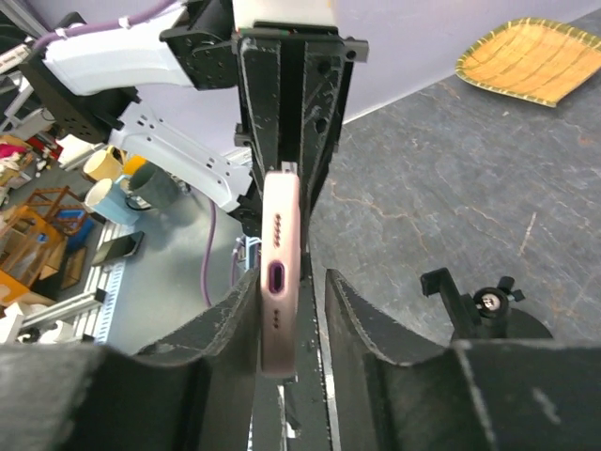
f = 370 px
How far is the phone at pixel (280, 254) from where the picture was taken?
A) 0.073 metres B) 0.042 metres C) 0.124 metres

C)

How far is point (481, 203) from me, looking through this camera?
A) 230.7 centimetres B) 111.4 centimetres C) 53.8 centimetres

C)

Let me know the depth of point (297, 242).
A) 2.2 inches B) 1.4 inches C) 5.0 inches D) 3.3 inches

C)

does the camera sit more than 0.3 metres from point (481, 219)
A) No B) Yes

B)

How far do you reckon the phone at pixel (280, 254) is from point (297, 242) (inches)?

0.3 inches

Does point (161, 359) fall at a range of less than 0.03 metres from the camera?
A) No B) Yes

A)

